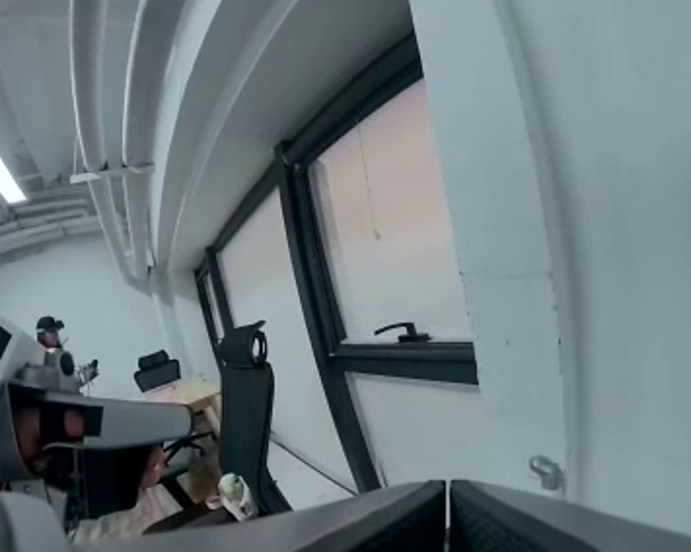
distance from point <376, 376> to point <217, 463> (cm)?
233 centimetres

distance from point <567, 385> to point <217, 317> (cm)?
346 centimetres

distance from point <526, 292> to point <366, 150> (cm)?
81 centimetres

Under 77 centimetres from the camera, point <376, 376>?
No

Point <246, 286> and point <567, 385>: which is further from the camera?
Point <246, 286>

